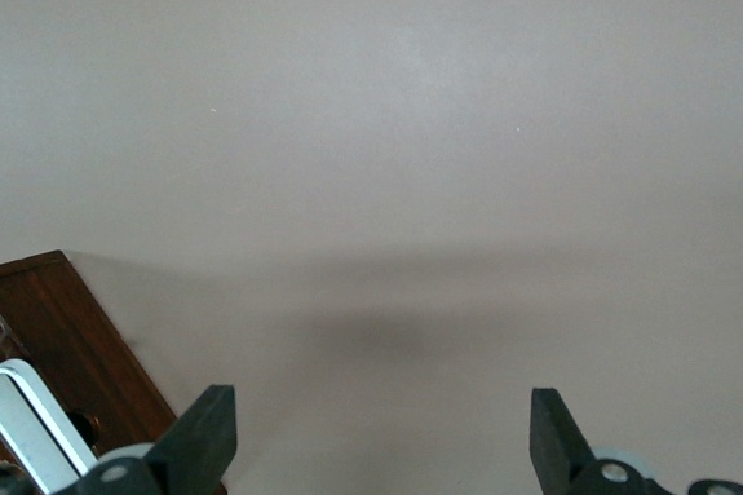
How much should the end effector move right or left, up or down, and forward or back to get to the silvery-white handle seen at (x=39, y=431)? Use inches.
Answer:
12.2 inches to the left, then 7.0 inches down, then 9.4 inches forward.
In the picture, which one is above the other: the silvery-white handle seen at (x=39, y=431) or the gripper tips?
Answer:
The gripper tips.
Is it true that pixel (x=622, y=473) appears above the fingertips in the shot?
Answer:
No.
